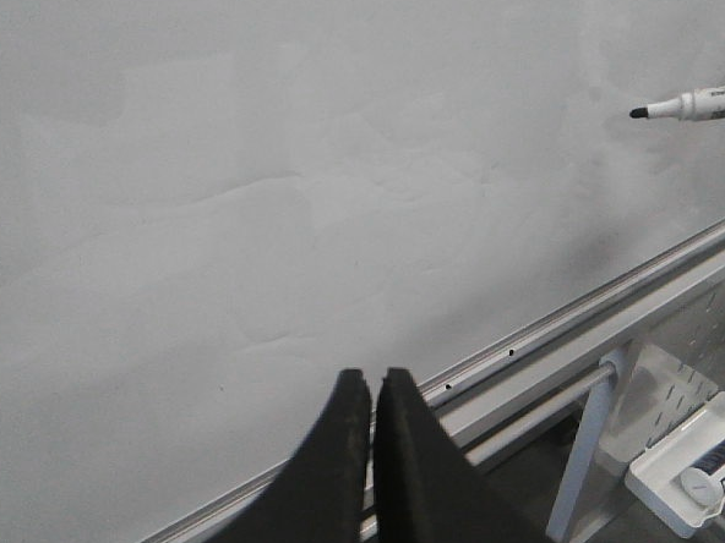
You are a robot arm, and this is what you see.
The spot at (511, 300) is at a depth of 32 centimeters.
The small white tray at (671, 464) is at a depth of 68 centimeters.
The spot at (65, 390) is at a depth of 18 centimeters.
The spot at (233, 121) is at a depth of 17 centimeters.
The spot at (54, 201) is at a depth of 15 centimeters.
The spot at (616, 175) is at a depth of 32 centimeters.
